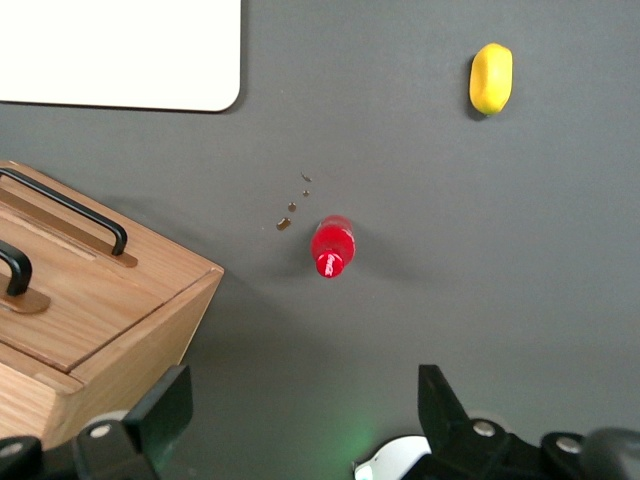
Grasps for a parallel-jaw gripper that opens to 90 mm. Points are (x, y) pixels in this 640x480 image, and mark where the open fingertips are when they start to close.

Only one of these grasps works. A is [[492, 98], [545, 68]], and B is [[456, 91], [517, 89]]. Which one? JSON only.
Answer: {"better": "B", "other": "finger_hits_object"}

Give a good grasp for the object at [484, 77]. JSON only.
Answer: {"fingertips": [[457, 81], [517, 85]]}

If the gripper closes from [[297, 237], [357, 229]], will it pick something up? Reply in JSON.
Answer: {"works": false, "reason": "slips"}

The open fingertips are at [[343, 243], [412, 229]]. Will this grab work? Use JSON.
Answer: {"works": false, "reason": "finger_hits_object"}

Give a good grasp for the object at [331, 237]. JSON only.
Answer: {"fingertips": [[300, 254], [360, 256]]}

